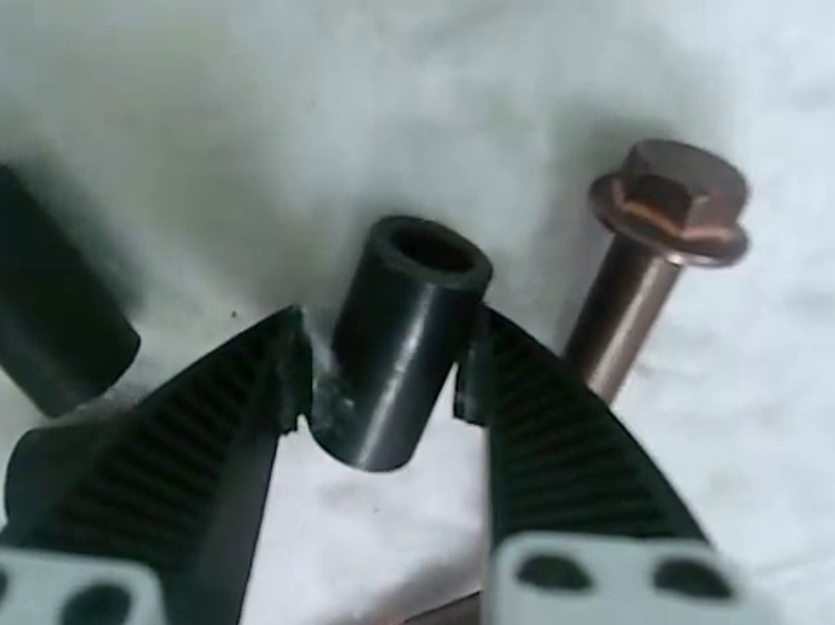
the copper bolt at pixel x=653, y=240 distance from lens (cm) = 11.1
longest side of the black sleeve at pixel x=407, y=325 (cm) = 4.1
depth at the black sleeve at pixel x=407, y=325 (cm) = 11.6
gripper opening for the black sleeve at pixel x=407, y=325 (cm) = 1.9
